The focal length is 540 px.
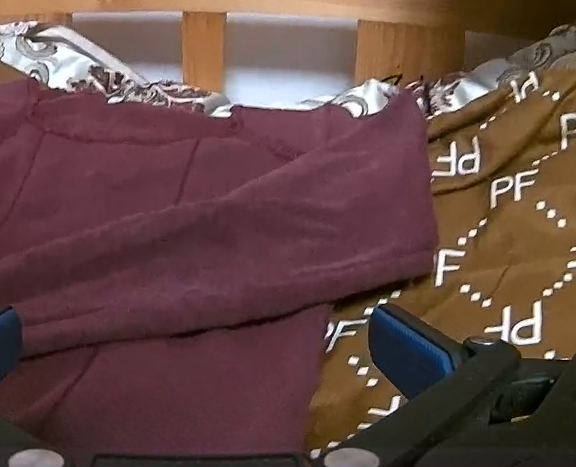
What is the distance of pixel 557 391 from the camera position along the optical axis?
0.250 feet

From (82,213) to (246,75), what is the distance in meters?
0.316

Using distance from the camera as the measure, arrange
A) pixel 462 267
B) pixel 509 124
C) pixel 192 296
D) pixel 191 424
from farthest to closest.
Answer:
pixel 509 124, pixel 462 267, pixel 192 296, pixel 191 424

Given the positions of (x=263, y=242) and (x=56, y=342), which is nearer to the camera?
(x=56, y=342)

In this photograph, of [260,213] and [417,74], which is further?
[417,74]

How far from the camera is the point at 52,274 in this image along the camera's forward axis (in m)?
0.273

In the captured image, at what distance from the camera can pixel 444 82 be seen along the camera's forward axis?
479 millimetres

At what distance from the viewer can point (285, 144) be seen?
38.2 cm

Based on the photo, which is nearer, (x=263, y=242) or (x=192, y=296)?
(x=192, y=296)

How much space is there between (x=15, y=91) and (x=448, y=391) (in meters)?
0.490

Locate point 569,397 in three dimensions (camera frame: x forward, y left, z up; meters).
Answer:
(0.074, -0.045, -0.026)

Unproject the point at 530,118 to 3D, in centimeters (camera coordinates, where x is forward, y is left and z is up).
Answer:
(32.9, -16.5, 7.1)

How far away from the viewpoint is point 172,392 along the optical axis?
222 millimetres

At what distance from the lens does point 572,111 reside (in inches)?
12.59

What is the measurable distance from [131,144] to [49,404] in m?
0.237

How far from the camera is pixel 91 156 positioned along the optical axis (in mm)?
382

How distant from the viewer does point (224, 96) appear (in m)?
0.556

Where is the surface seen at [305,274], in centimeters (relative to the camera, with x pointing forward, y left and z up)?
(28.8, -0.9, -2.2)

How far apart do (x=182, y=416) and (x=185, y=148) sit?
0.723ft

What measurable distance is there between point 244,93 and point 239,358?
405mm

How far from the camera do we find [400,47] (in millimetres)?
535

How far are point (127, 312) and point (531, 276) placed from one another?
0.214 m

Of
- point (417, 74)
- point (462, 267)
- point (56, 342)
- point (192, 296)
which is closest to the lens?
point (56, 342)
